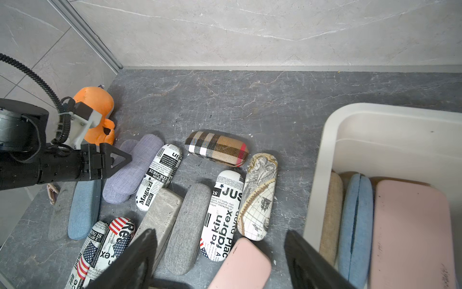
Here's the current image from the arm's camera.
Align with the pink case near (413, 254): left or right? Right
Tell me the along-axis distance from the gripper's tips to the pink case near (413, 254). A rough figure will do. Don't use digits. Sixty-two millimetres
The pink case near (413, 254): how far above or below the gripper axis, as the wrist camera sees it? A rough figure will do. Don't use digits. One hundred fifteen millimetres down
